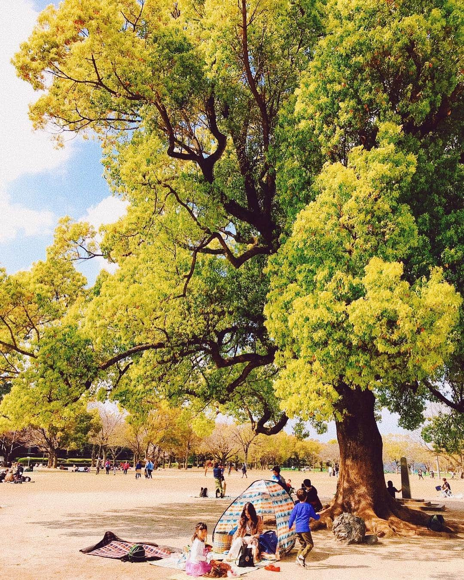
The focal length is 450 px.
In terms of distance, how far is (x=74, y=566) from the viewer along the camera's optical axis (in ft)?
24.3

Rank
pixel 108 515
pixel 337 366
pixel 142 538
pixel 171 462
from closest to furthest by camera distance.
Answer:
1. pixel 337 366
2. pixel 142 538
3. pixel 108 515
4. pixel 171 462

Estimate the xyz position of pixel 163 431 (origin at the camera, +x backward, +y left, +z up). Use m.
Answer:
(-50.59, 7.67, -15.75)

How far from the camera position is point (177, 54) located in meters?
11.6

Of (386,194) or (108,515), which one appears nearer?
(386,194)

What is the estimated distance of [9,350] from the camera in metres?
14.0

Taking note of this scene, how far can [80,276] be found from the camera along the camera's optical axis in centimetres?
1605

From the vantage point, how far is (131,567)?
7676 mm

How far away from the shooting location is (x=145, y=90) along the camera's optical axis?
11.4 meters

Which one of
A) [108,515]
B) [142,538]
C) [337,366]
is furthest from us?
[108,515]

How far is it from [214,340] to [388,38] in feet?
30.0

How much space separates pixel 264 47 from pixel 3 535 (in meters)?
13.2

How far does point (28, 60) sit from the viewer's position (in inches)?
454

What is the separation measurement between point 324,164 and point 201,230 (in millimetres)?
4452

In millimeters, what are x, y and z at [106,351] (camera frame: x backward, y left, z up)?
(-12992, 3579, -1749)

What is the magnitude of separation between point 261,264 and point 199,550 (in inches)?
338

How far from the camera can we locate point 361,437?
509 inches

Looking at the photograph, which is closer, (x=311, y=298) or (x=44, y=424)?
(x=311, y=298)

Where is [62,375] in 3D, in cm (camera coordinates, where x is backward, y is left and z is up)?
(-1185, 442, -223)

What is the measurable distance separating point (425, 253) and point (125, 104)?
8.54 m

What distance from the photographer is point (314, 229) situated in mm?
9227

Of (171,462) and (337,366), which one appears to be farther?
(171,462)

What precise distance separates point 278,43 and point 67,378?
10.2m
